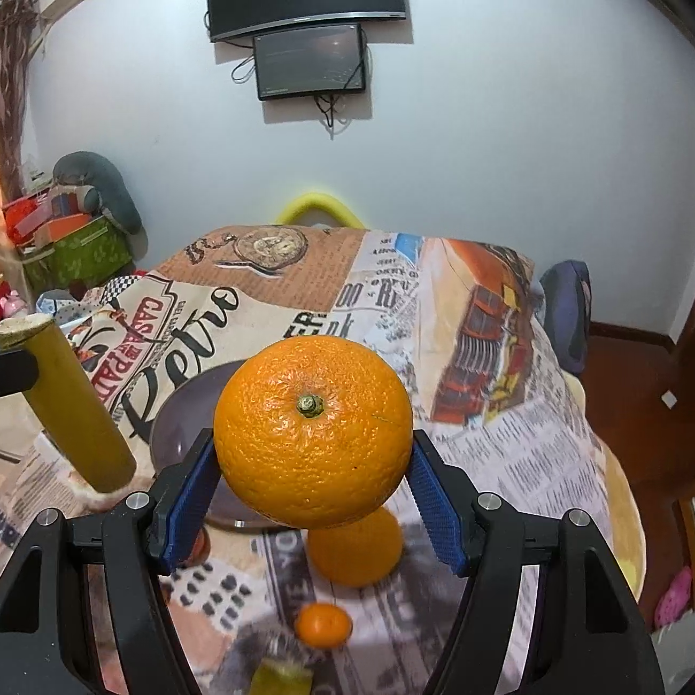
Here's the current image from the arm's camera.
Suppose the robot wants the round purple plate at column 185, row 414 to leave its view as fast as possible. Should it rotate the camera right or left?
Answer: right
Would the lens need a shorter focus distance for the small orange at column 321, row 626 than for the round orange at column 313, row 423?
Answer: no
